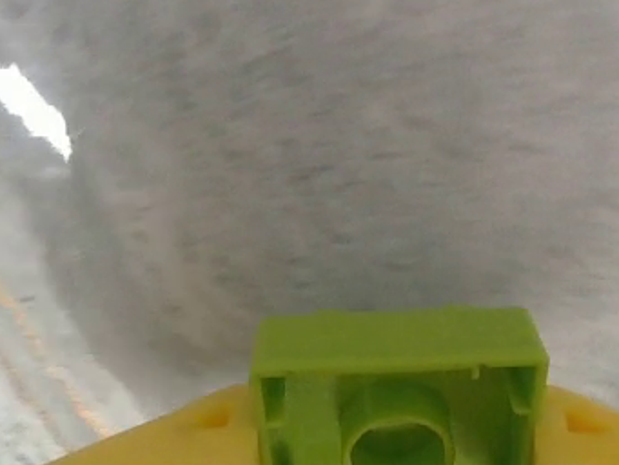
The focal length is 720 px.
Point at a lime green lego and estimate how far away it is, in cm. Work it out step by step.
Position in the image: (398, 416)
Endpoints: (262, 454), (530, 454)
Apparent size = 530 - 262 = 268 px
Actual size ≈ 2.7 cm
Depth = focal length × actual size / apparent size = 720 × 2.7 / 268 = 7.3 cm
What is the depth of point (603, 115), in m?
0.10
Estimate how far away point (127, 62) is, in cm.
8.5
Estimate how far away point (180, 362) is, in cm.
10.1
